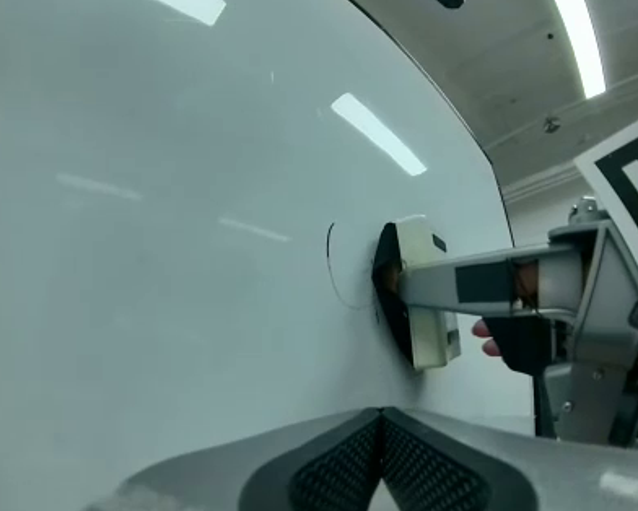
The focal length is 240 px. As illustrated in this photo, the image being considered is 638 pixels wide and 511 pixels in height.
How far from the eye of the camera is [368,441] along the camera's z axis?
0.262 ft

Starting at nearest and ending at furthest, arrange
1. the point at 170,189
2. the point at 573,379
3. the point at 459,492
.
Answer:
the point at 459,492
the point at 573,379
the point at 170,189

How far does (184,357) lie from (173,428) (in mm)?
32

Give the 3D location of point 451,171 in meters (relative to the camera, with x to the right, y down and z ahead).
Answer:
(0.233, -0.158, 0.393)

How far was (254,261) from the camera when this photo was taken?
0.135m

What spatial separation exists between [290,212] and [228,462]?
134mm

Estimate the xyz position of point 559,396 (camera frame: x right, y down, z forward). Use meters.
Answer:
(0.112, 0.067, 0.071)

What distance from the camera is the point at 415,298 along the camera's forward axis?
0.140 meters

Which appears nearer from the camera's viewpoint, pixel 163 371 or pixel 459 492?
pixel 459 492

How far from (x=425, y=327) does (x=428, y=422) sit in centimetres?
8.0

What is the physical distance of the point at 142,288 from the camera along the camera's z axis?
10.0cm

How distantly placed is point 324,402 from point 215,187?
0.447 ft

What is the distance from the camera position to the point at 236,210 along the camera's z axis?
0.138m

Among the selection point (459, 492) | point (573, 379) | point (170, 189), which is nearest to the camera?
point (459, 492)

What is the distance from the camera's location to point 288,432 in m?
0.076

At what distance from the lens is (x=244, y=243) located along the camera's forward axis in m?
0.135

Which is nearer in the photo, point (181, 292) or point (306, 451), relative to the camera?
point (306, 451)

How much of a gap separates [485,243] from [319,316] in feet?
1.361

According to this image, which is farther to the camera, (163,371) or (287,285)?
(287,285)

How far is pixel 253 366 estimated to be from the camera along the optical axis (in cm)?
11.6

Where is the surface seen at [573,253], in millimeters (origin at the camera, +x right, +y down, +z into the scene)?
(108, -4, 71)

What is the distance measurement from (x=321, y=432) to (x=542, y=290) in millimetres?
114

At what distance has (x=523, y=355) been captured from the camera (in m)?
0.120
